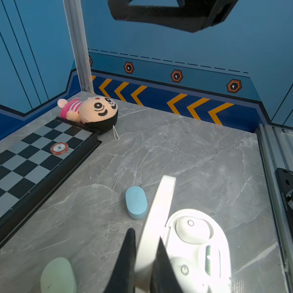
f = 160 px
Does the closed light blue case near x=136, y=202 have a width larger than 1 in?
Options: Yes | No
Yes
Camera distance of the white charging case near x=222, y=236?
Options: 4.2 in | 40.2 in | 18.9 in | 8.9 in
4.2 in
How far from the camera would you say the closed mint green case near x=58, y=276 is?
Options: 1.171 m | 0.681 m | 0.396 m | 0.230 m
0.230 m
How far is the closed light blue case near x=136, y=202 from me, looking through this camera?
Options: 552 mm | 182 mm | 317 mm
317 mm
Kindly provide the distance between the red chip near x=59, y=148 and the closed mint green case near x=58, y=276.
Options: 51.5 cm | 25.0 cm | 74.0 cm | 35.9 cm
25.0 cm
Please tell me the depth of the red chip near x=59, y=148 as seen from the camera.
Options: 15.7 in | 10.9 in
15.7 in
